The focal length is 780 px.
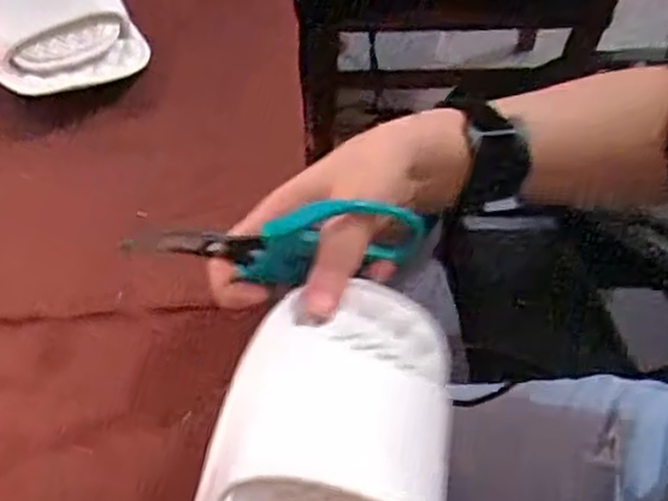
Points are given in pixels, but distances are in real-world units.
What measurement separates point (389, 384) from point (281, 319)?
57 millimetres

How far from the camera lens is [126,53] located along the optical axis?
1.745 ft

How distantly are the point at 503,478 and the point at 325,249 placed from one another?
0.286 meters

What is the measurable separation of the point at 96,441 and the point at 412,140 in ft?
0.760

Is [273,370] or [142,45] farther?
[142,45]

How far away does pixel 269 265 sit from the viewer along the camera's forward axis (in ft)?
1.271

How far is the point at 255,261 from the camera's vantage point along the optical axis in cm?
38.4

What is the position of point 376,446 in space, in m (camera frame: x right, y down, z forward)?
(0.017, 0.080, 0.322)

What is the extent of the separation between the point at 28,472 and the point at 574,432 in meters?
0.380

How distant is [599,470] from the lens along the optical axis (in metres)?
0.554

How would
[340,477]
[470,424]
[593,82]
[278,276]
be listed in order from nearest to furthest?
[340,477] < [278,276] < [593,82] < [470,424]

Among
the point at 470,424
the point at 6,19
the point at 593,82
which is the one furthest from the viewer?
the point at 470,424

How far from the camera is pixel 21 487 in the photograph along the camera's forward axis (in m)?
0.396

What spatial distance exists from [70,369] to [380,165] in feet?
0.660

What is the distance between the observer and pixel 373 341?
0.371 metres

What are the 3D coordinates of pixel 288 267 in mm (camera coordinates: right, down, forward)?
(-23, 9, 391)

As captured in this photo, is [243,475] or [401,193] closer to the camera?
[243,475]

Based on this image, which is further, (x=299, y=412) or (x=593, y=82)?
(x=593, y=82)

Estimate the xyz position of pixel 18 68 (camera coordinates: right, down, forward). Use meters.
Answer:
(-0.210, -0.121, 0.510)

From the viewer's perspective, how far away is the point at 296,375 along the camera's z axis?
340 millimetres

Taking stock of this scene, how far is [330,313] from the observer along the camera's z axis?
0.366 metres

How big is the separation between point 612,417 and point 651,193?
7.19 inches

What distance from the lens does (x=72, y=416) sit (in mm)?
410
